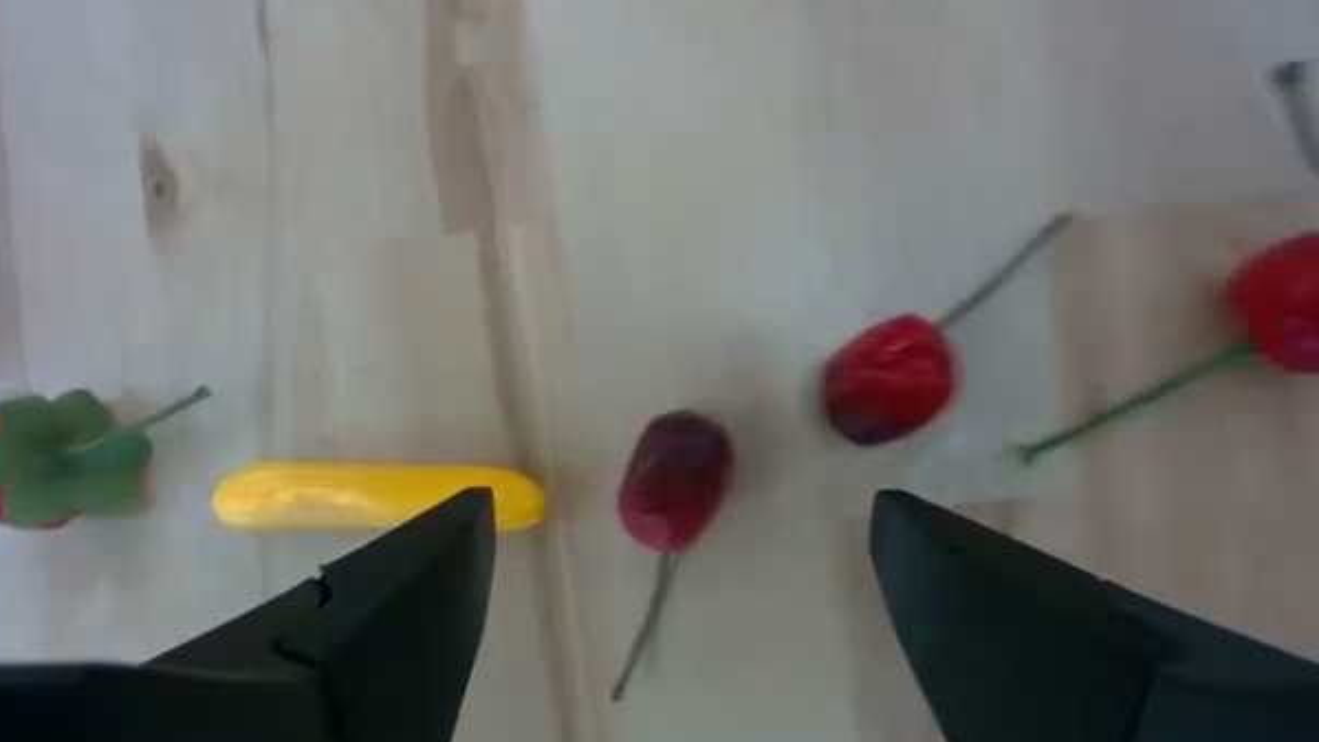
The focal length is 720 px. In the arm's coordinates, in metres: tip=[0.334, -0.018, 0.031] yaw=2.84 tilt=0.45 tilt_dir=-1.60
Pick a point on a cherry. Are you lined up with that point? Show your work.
Cherry: at (677, 476)
Spot straight below the gripper: (689, 513)
Error right in the image: about -0.003 m
Error up in the image: about 0.005 m
Image right, in the arm's axes = (cos(yaw), sin(yaw)) = (cos(2.84), sin(2.84)) = (-0.955, 0.297)
Image up, in the arm's axes = (-sin(yaw), cos(yaw)) = (-0.297, -0.955)
Move = error right * image right + error up * image up = -0.003 * (-0.955, 0.297) + 0.005 * (-0.297, -0.955) = (0.001, -0.006) m
New position = tip + move = (0.334, -0.018) + (0.001, -0.006) = (0.335, -0.024) m
Distance to move = sqrt(0.001^2 + (-0.006)^2) = 0.006 m
Lined up (within 0.02 m)? 0.006 < 0.02, so yes
